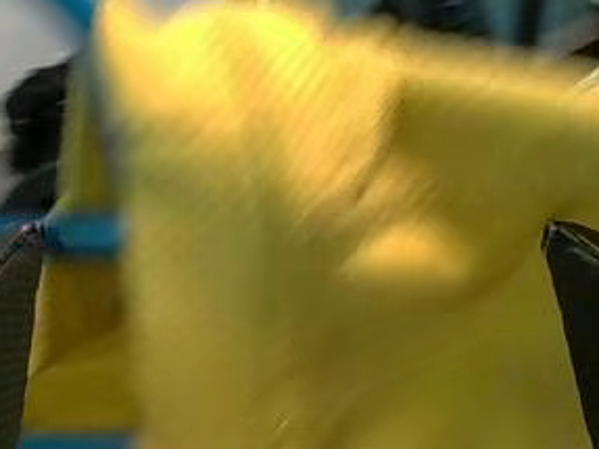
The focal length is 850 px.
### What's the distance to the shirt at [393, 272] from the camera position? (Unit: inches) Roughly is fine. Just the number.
4

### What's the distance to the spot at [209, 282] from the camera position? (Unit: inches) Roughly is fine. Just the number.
4

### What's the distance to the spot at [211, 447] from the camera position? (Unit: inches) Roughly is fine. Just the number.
4

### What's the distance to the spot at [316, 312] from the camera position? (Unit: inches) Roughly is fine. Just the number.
4

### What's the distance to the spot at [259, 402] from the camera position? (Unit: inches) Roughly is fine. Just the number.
4

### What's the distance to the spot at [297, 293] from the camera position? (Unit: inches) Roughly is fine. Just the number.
4

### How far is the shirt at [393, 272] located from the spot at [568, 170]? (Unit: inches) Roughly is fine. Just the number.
1

